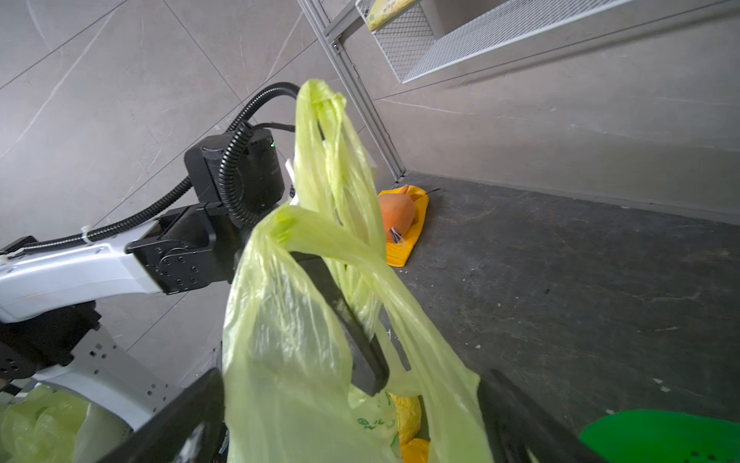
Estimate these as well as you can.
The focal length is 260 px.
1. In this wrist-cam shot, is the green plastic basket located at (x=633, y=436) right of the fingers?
yes
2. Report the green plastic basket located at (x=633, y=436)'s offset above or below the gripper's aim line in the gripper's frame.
You'd move 11.6 centimeters down.
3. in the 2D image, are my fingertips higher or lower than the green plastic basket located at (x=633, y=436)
In the 2D image, the fingertips appear higher than the green plastic basket located at (x=633, y=436).
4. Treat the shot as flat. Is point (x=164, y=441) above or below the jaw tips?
In the shot, point (x=164, y=441) is below the jaw tips.
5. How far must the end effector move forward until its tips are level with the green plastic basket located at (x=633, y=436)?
4.4 centimeters or so.
